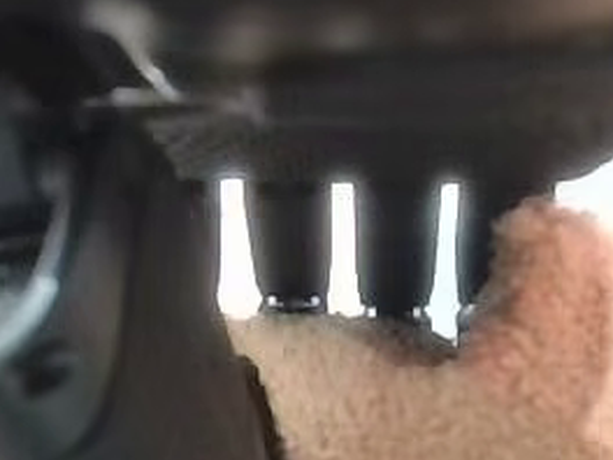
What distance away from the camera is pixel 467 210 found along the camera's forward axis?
0.099 m

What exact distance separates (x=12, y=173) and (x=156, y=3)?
1.7cm

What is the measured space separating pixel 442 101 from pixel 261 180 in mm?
30

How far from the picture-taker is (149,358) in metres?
0.064

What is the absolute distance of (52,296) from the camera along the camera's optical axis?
0.056m

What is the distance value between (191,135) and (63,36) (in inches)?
0.73

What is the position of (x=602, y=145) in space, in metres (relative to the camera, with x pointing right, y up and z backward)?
(0.032, 0.009, -0.077)

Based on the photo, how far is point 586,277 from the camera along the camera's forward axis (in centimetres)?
9.5

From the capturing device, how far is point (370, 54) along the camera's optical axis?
5.9cm

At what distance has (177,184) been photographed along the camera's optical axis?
0.073m

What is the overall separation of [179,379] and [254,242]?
0.045 metres

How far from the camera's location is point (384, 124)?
0.234 feet

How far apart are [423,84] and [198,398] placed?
0.122 ft

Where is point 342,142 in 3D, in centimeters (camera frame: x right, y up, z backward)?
(0.4, 0.9, -7.6)

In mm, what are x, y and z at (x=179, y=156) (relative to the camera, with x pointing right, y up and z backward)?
(-14, 8, -79)

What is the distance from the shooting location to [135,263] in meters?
0.063

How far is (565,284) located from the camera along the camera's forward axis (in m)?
0.094
